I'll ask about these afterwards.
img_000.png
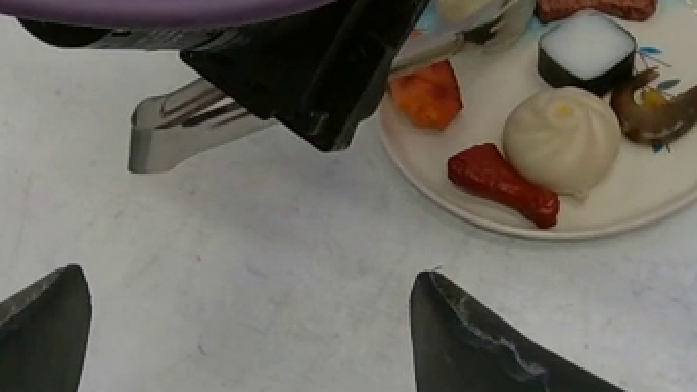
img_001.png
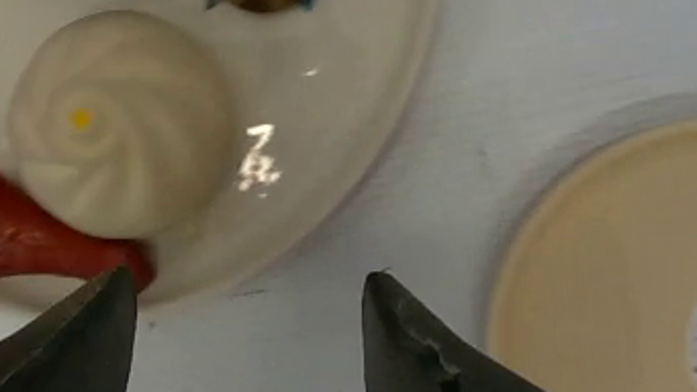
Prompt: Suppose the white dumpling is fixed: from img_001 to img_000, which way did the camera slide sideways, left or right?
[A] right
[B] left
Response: B

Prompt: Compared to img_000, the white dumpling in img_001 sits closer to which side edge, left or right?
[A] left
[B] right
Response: A

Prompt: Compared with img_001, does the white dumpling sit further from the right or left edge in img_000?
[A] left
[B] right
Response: A

